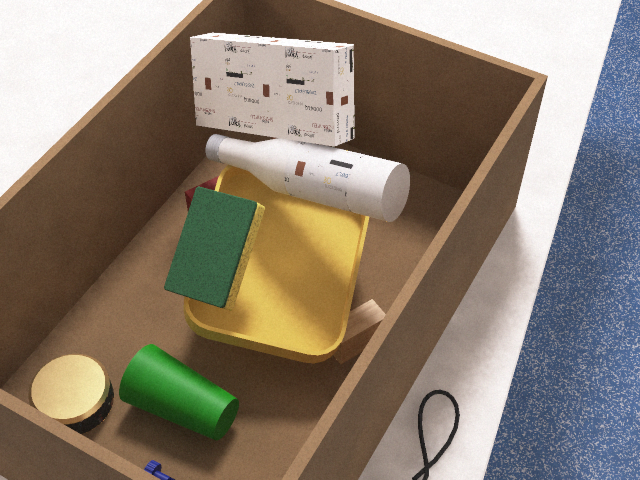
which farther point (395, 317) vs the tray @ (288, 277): The tray @ (288, 277).
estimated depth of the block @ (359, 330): 1.034 m.
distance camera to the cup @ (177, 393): 0.968 m.
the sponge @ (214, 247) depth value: 0.960 m.
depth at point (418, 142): 1.196 m.
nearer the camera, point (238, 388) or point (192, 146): Point (238, 388).
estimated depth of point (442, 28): 1.423 m.
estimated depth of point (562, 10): 1.449 m.
